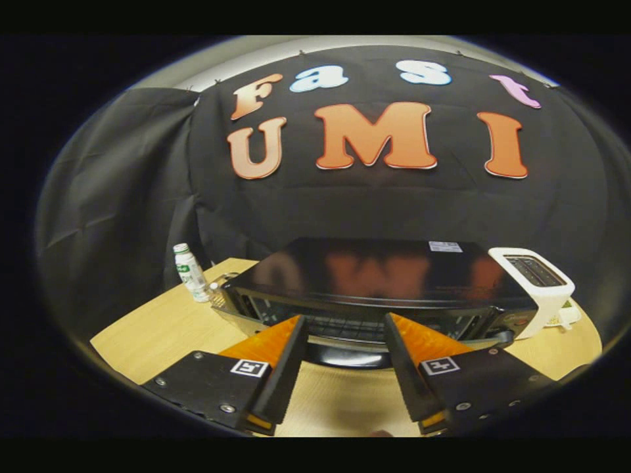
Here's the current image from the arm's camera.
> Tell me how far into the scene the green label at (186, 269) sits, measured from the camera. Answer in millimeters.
Estimated at 484 millimeters.
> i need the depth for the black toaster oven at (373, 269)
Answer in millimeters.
262 millimeters.
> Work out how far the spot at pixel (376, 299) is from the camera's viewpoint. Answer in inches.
That's 8 inches.
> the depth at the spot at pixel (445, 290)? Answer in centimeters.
I'd estimate 19 centimeters.
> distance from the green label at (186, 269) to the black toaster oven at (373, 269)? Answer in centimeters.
~47 centimeters
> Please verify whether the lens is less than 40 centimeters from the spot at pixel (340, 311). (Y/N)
Y.
